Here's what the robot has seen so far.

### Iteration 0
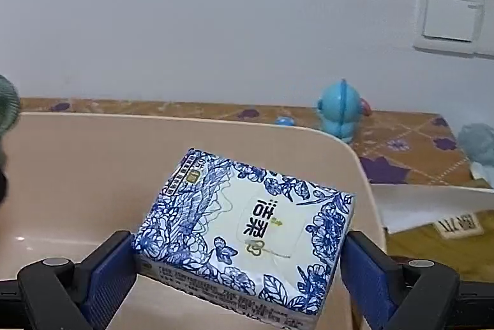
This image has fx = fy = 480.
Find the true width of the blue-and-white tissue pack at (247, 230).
About 5.7 centimeters across.


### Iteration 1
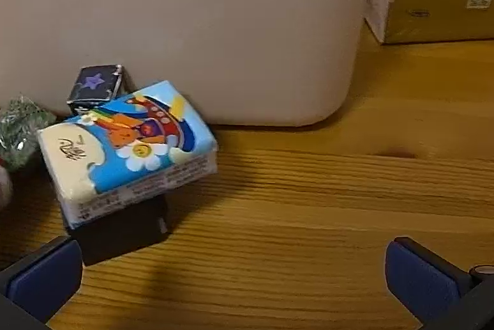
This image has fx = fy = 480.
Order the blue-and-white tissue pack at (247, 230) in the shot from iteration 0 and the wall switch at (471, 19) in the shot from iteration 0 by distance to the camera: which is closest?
The blue-and-white tissue pack is the nearer one.

